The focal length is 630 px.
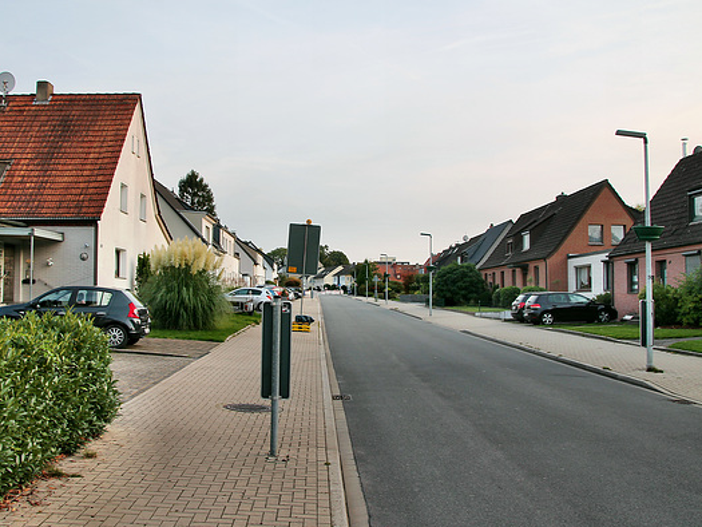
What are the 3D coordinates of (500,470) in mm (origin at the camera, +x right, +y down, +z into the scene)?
(1435, 1983, 6054)

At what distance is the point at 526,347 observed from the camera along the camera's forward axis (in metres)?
17.8

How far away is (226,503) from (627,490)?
3425mm

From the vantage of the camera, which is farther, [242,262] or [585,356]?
[242,262]

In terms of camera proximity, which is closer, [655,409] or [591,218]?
[655,409]

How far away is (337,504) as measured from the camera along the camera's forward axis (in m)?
4.83

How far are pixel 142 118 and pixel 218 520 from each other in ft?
87.6

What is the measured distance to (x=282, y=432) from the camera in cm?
721

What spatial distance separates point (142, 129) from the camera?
2841cm

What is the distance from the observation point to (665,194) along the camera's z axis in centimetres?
2962

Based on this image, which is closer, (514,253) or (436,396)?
(436,396)

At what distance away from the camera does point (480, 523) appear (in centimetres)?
469

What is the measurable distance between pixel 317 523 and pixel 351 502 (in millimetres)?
792

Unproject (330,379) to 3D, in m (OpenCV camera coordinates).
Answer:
(-0.39, 2.25, 12.19)

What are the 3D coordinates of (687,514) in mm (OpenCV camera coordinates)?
(2602, 1938, 4911)

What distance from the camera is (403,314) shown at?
128ft

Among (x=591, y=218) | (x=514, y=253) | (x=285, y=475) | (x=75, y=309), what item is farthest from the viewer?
(x=514, y=253)

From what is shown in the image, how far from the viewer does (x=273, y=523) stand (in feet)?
14.3

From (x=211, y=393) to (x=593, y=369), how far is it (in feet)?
26.8

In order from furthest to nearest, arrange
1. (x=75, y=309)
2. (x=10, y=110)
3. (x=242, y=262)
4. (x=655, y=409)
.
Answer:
(x=242, y=262) → (x=10, y=110) → (x=75, y=309) → (x=655, y=409)

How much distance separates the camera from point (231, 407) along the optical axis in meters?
8.61

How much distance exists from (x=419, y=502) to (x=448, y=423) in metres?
3.01

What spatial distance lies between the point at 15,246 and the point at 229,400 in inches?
657
